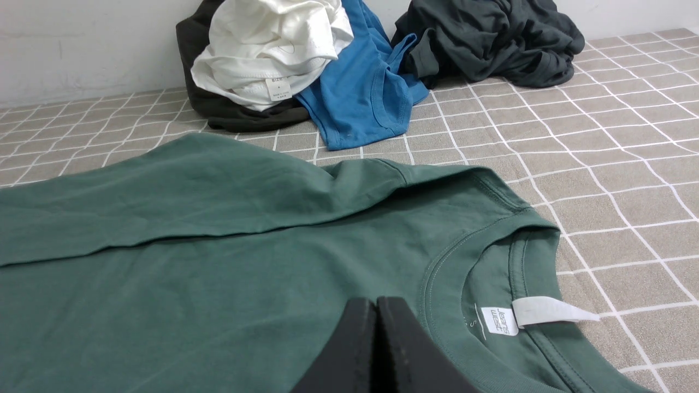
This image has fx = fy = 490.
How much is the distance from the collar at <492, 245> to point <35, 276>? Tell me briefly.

~14.2 inches

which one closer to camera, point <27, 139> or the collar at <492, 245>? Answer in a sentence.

The collar at <492, 245> is nearer the lens.

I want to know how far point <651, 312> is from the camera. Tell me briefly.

Estimated at 11.6 inches.

